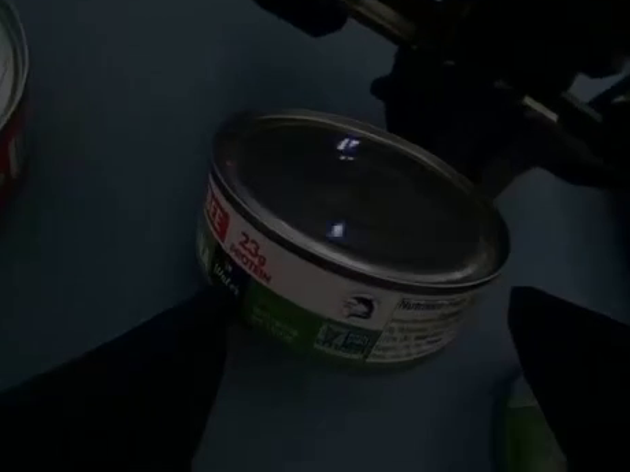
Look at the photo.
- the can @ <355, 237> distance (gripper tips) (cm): 1.8
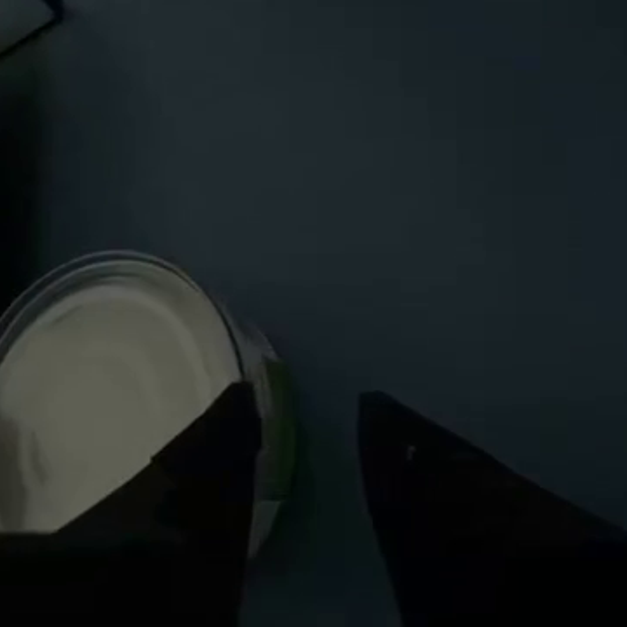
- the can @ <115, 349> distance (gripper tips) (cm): 4.9
